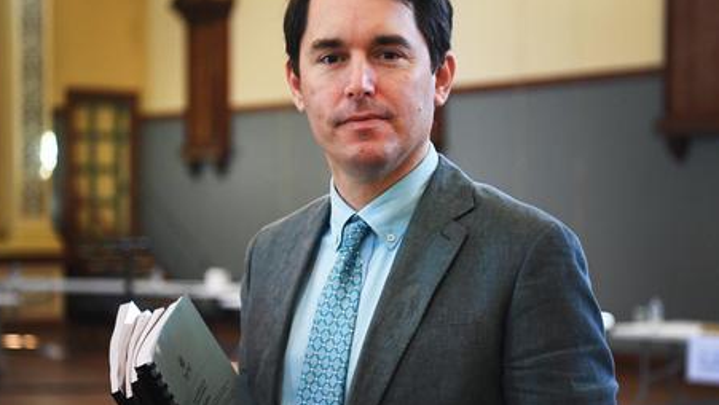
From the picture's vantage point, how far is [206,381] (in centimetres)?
147

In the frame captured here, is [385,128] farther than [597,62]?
No

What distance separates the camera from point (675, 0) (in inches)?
241

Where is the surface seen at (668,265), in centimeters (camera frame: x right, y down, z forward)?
(159, 32, 644)

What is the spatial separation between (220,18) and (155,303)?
213 centimetres

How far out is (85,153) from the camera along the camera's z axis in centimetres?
765

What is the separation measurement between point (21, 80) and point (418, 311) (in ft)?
29.7

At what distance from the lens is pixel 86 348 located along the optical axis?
27.7ft

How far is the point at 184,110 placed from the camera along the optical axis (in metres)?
6.40

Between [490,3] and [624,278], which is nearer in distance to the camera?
[490,3]

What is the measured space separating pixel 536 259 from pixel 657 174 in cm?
522

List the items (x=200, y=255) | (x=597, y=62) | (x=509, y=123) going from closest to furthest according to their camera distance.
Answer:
(x=509, y=123)
(x=597, y=62)
(x=200, y=255)

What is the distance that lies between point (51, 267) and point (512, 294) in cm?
809

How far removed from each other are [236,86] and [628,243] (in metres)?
1.90

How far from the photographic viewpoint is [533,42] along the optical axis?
5.09 meters

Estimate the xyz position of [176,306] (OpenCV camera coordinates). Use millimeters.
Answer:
(-207, 118, 1414)

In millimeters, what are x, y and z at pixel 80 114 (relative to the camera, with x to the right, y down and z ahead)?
(-1731, -549, 7752)

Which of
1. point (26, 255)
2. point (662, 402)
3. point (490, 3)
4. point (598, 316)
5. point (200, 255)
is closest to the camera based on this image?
point (598, 316)

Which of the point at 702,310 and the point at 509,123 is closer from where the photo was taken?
the point at 509,123

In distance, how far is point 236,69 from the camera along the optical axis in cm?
542

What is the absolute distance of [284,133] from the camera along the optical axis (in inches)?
201

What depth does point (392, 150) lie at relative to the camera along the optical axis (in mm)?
1413

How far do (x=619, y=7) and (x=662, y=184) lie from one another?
140 centimetres
